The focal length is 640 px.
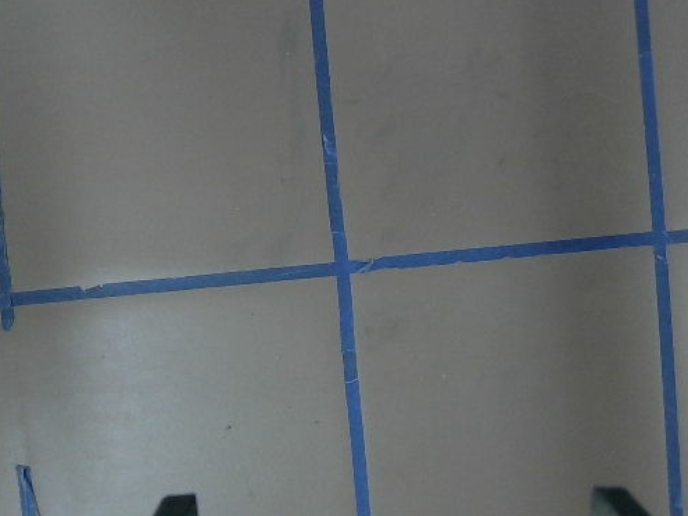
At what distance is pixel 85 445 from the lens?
1.547 ft

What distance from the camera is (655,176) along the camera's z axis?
485 millimetres

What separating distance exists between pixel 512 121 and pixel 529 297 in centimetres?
13.2

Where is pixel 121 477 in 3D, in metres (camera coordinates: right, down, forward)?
(-0.165, 0.163, 0.473)

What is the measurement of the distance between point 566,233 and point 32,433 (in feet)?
1.39

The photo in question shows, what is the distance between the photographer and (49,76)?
0.47 meters

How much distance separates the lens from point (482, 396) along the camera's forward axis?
0.48 meters

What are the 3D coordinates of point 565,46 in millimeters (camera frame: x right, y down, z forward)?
(163, -156, 480)

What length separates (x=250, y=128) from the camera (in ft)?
1.55

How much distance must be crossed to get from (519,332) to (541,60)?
202 mm

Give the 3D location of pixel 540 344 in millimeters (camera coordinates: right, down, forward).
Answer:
(148, 65, 484)

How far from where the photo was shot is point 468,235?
481 millimetres

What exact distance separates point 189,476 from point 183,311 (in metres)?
0.12

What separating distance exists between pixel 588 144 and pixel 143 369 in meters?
0.37

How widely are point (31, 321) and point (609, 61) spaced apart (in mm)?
467

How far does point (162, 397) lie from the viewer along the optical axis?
0.47 m

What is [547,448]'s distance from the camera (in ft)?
1.59

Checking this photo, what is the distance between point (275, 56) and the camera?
472mm
